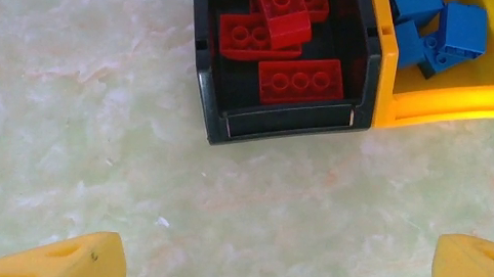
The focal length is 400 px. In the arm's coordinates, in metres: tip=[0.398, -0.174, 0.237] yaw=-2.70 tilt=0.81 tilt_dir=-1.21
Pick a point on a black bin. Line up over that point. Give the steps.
Black bin: at (284, 120)
Where the gripper would land: (254, 226)
Error right in the picture ≈ 0.018 m
Error up in the picture ≈ 0.074 m
Picture right, in the arm's axes = (cos(yaw), sin(yaw)) = (cos(-2.70), sin(-2.70)) = (-0.904, -0.427)
Picture up, in the arm's axes = (-sin(yaw), cos(yaw)) = (0.427, -0.904)
Move = error right × picture right + error up × picture up = 0.018 × (-0.904, -0.427) + 0.074 × (0.427, -0.904) = (0.015, -0.075) m
Target = tip + move = (0.398, -0.174) + (0.015, -0.075) = (0.413, -0.249) m
Length of the move = √(0.015² + (-0.075)²) = 0.076 m
Lined up before the move (within 0.02 m)? 0.076 ≥ 0.02, so no
